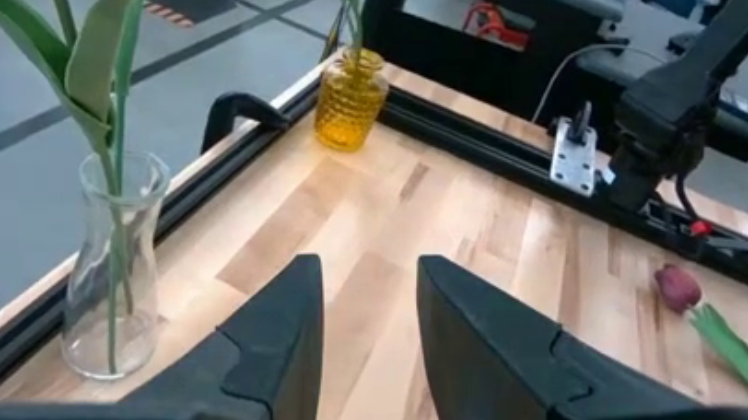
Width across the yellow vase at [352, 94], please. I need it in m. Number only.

0.069

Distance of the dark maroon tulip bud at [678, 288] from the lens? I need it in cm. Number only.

56.3

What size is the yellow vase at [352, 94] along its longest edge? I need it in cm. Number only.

10.5

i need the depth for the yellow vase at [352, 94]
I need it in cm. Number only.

62.1

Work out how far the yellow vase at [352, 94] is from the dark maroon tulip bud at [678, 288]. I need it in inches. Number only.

14.4

